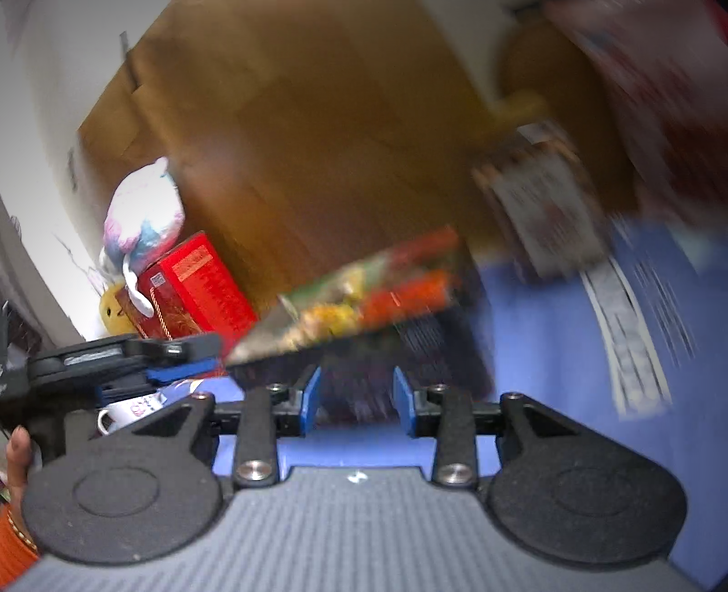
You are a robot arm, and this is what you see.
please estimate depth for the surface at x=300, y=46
11.9 inches

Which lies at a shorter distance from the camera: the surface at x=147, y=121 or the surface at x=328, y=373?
The surface at x=328, y=373

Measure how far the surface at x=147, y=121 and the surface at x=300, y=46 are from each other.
11.8 inches

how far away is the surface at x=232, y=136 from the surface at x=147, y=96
7.8 inches

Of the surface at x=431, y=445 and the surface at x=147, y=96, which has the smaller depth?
The surface at x=431, y=445

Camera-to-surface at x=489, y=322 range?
10.2 inches

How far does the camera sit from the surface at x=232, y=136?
15.6 inches

